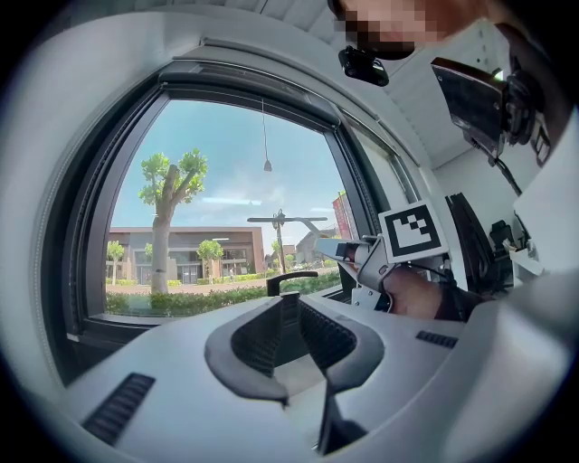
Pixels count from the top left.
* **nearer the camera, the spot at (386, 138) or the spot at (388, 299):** the spot at (388, 299)
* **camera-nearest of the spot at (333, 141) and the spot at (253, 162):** the spot at (253, 162)
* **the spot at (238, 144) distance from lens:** 396 mm
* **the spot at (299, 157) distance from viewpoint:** 504 mm
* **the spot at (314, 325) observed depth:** 80 mm
